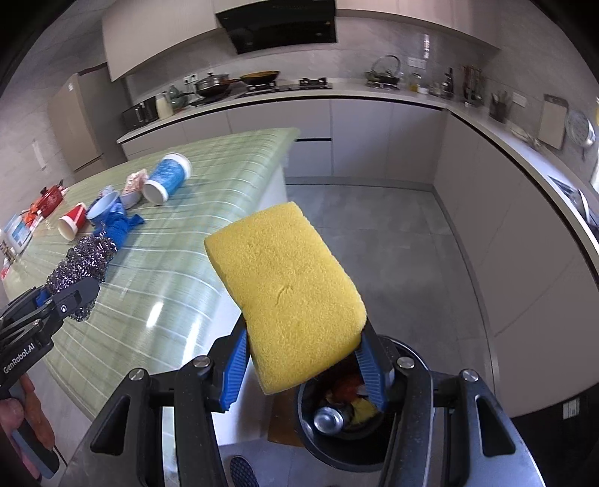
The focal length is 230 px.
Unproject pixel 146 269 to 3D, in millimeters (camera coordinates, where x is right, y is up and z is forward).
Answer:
(-199, -14, 247)

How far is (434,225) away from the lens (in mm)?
1464

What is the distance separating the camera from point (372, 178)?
1.739 m

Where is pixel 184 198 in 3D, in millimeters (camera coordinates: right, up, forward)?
(-202, 104, 349)

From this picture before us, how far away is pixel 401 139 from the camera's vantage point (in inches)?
55.84

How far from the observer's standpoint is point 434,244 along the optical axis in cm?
135.7

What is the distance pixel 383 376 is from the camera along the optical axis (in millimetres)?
70

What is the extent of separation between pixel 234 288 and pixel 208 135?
1896 millimetres

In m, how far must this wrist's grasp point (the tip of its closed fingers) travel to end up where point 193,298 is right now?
0.146

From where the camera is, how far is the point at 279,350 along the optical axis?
0.097 metres

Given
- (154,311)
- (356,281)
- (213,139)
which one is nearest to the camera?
(154,311)

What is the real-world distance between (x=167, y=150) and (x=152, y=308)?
58.3 cm

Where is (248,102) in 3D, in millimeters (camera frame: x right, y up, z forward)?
(-391, 1129, 1360)

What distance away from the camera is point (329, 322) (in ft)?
0.337

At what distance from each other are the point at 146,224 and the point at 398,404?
39.6 cm

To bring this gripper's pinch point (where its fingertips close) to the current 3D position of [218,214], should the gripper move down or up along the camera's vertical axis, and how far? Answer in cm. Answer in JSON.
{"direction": "up", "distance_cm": 9.8}

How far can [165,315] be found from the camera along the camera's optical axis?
7.91 inches

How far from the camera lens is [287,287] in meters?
0.113

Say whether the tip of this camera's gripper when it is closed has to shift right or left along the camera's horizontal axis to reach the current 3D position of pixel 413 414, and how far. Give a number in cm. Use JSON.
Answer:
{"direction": "right", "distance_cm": 3.1}

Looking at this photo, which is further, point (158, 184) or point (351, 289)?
point (158, 184)

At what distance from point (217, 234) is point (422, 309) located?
1.200 m

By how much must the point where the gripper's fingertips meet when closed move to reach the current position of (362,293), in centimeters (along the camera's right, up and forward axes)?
(32.2, -14.5, 105.5)

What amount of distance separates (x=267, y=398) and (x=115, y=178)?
79.8 centimetres

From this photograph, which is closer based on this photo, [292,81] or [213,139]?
[213,139]

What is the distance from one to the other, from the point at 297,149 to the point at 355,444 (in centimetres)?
177.6

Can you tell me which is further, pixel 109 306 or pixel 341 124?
pixel 341 124

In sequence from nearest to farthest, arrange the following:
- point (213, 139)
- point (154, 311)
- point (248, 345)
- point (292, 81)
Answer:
point (248, 345) → point (154, 311) → point (213, 139) → point (292, 81)
